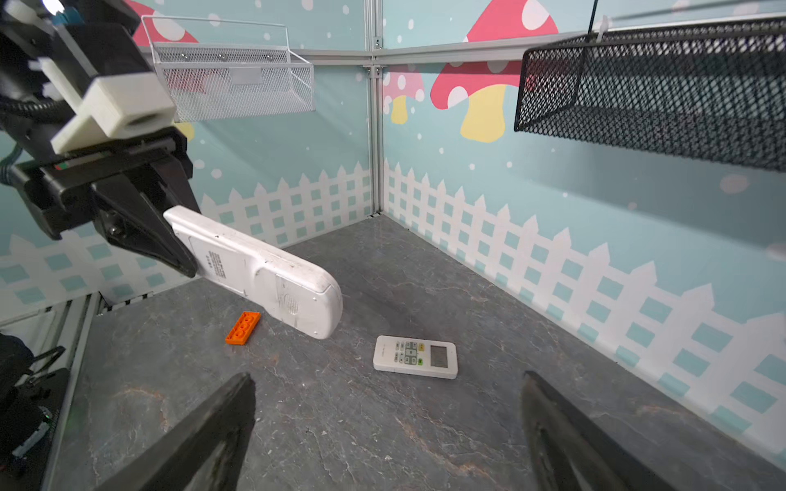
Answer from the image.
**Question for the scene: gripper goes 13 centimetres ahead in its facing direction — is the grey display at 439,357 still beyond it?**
Yep.

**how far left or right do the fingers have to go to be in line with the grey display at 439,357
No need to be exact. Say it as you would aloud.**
Right by nine centimetres.

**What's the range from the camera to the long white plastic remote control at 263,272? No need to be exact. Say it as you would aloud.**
Eighteen centimetres.

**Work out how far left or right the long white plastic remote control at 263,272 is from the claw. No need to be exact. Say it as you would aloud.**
Left by eight centimetres.

